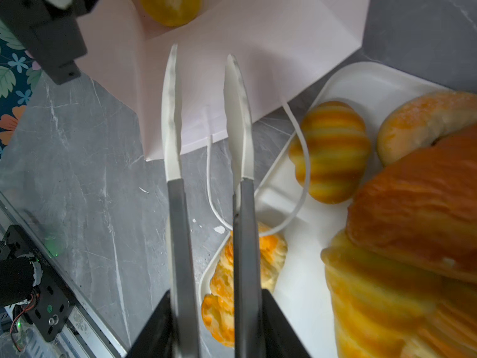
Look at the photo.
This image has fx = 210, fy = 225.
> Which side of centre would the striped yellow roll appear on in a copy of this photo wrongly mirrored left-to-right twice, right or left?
Right.
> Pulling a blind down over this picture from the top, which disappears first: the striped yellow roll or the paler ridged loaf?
The striped yellow roll.
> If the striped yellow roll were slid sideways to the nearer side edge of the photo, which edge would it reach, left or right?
Right.
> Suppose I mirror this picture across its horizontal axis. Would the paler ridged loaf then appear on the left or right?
Right.
